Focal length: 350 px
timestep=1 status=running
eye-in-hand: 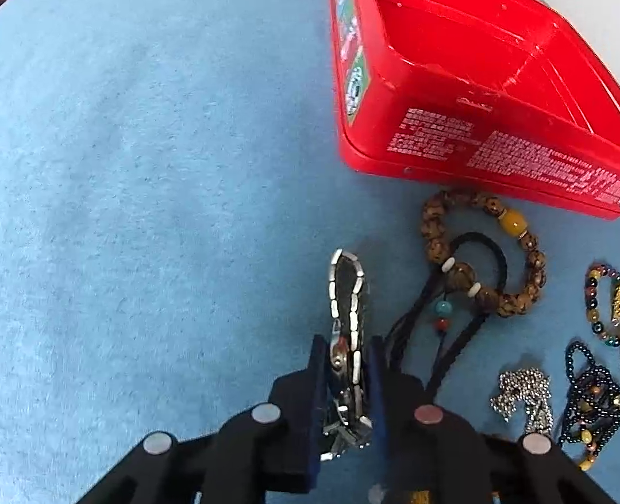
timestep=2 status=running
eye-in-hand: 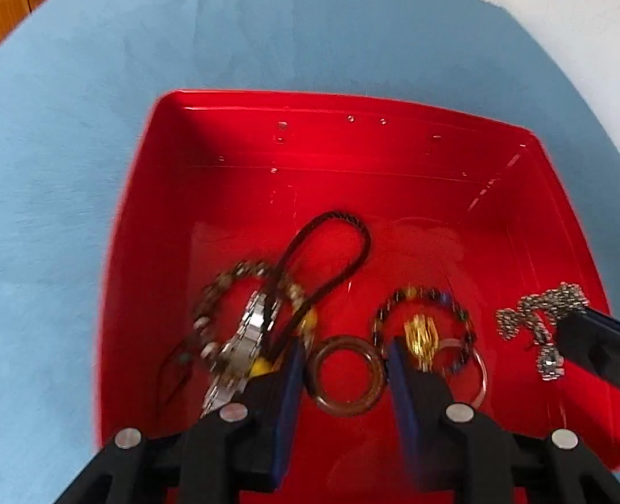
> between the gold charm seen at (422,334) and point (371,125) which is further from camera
point (371,125)
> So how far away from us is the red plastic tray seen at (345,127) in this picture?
21.1 cm
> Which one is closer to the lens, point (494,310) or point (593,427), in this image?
point (593,427)
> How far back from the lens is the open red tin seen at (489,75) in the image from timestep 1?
20.7 cm
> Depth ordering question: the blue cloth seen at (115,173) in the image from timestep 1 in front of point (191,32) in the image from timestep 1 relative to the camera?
yes
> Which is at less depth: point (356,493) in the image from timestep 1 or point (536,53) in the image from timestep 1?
point (356,493) in the image from timestep 1
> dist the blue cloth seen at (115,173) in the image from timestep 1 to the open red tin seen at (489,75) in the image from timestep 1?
24.0 cm
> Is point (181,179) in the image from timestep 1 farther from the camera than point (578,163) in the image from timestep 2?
no
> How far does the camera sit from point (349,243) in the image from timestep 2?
21.2 cm
